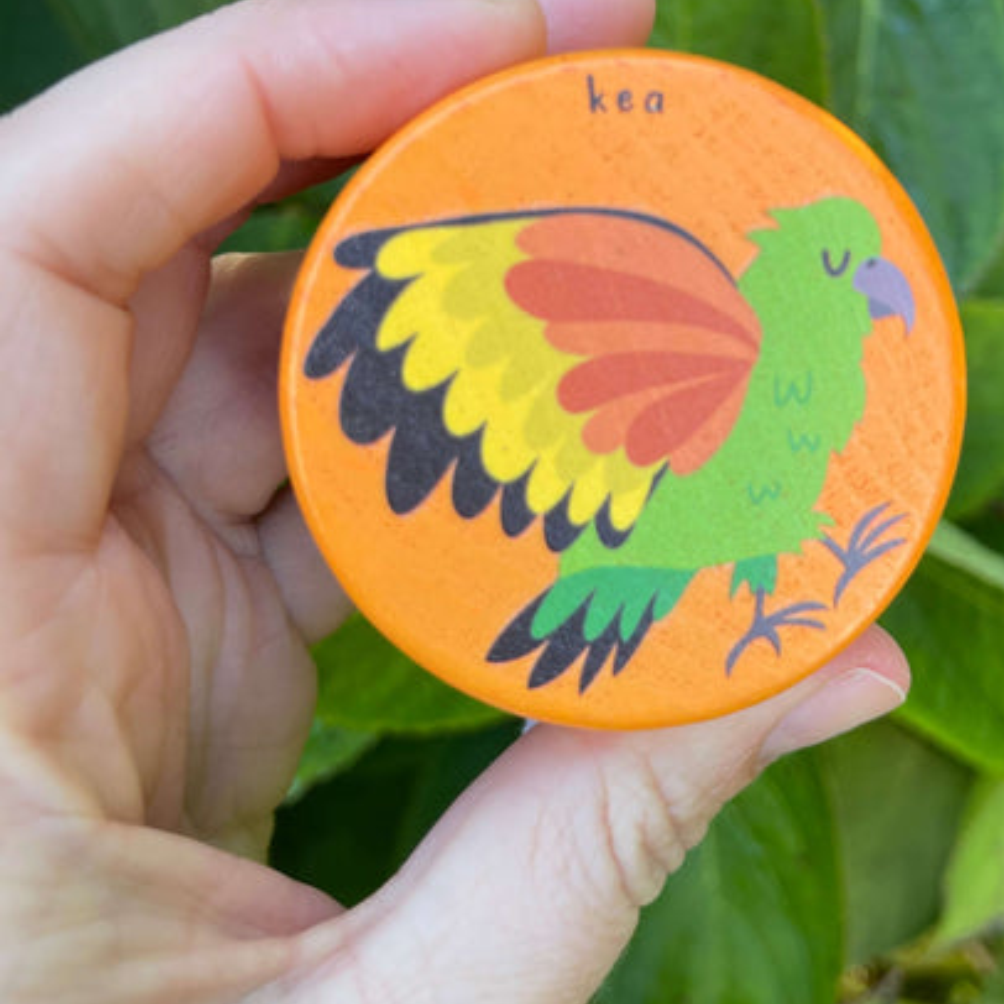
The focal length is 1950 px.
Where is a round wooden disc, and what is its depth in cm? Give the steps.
Location: (624, 387)
Edges: (293, 471), (950, 307)
Span in pixels = sqrt((950 - 293)**2 + (471 - 307)**2) = 677 px
True span ~ 6.4 cm
Depth = focal length * true span / span in pixels = 1950 * 6.4 / 677 = 18.4 cm
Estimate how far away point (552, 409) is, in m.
0.184
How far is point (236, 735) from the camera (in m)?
0.211
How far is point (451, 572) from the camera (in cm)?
18.4
